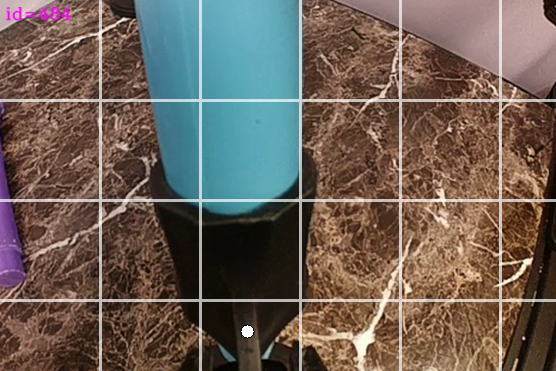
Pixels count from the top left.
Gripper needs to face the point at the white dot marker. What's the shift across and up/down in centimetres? For a straight-on approach to the point at the white dot marker, shift the end effector 0.2 centimeters to the left and 1.3 centimeters up.
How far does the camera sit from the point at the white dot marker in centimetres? The range from the camera to the point at the white dot marker is 8.8 centimeters.
